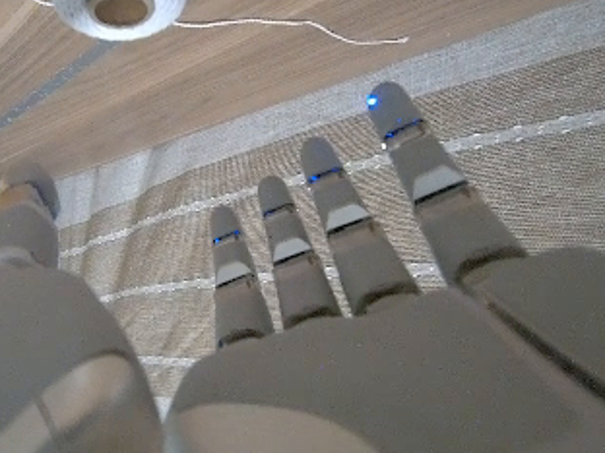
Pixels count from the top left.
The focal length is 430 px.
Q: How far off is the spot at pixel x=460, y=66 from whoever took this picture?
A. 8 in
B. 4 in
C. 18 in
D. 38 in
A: C.
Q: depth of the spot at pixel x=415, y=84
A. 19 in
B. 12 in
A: A.
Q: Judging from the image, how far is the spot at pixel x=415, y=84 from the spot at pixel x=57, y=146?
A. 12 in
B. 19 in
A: B.
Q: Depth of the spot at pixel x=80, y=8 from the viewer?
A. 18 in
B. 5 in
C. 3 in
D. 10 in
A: B.
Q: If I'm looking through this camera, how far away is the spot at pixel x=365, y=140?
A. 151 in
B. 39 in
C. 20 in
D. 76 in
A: C.
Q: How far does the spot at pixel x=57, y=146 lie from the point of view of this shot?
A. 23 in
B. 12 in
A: A.
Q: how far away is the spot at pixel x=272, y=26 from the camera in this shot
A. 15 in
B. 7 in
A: A.
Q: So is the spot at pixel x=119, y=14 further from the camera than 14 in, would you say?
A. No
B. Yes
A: A.
